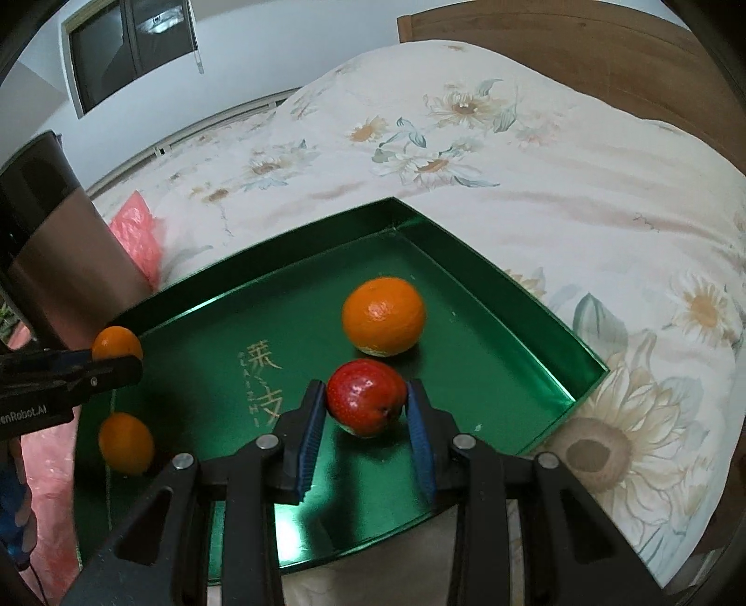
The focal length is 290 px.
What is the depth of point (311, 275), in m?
0.225
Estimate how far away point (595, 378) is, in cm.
10.5
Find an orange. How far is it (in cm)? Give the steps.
Pixel: (384, 314)
Opposite edges: (351, 341), (417, 292)
Apparent size = √((417 − 351)² + (341 − 292)²) = 82 px
Actual size ≈ 4.2 cm
Depth = focal length × actual size ÷ apparent size = 290 × 4.2 ÷ 82 = 14.9 cm
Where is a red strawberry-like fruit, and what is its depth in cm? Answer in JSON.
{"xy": [366, 394], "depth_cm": 10.4}
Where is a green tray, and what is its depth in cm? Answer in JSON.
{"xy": [237, 339], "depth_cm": 18.8}
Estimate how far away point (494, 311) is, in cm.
17.0
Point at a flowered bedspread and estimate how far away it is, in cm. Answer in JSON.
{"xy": [459, 152], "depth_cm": 34.4}
